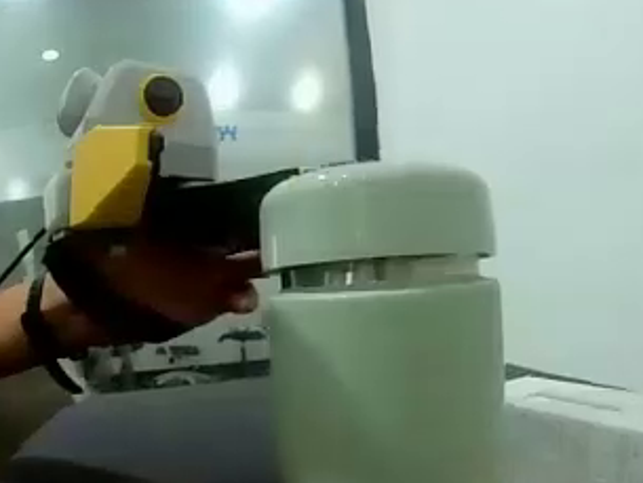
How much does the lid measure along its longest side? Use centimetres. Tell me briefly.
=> Best guess, 5.4 centimeters.
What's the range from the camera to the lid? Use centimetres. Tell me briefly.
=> About 9.1 centimeters.
